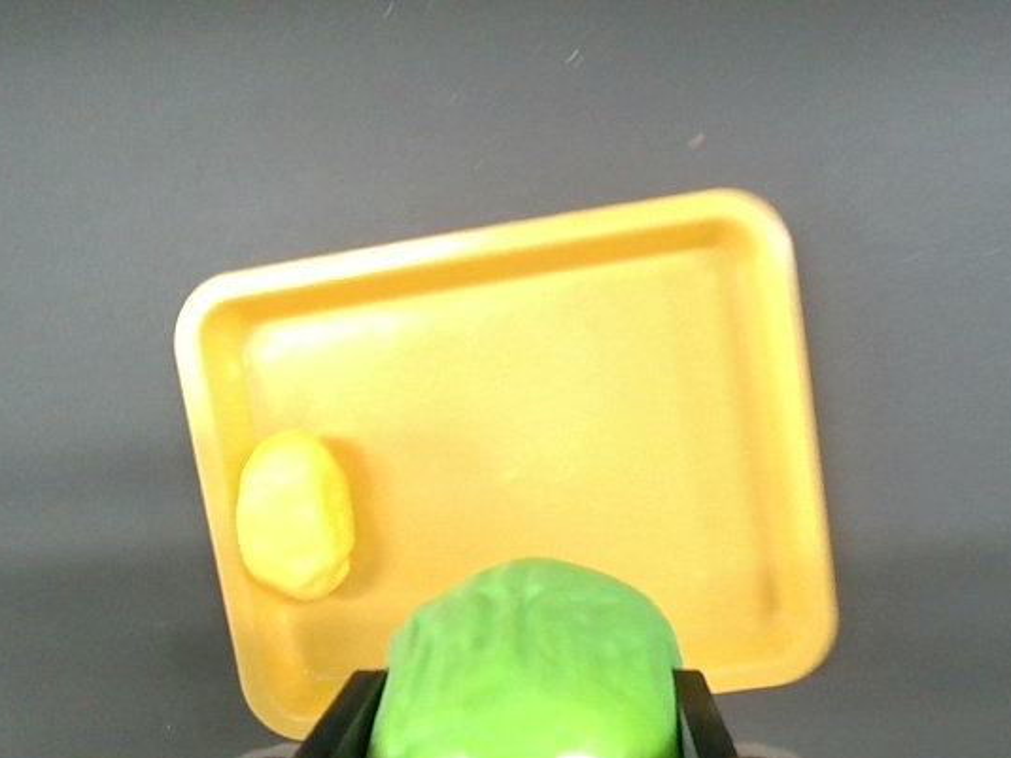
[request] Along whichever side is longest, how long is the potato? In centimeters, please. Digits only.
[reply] 8.6
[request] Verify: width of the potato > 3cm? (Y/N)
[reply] Y.
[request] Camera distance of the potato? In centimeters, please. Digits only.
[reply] 37.5
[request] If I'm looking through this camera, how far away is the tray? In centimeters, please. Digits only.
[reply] 41.5
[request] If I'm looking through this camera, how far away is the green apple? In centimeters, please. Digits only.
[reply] 13.1
